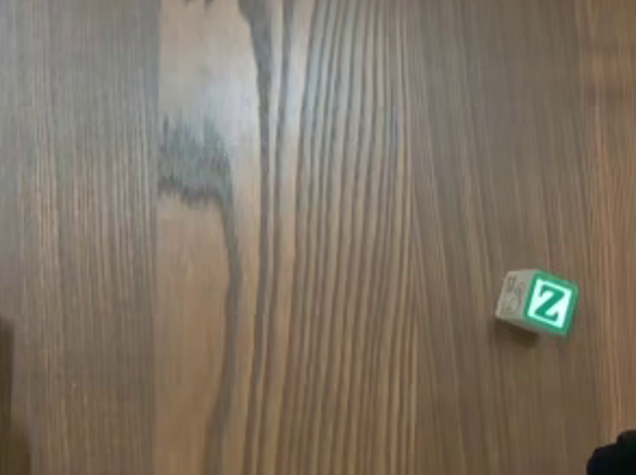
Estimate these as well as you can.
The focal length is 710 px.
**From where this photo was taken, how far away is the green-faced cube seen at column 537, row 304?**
About 39.7 centimetres.

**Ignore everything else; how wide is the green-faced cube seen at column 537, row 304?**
The green-faced cube seen at column 537, row 304: about 4.0 centimetres.

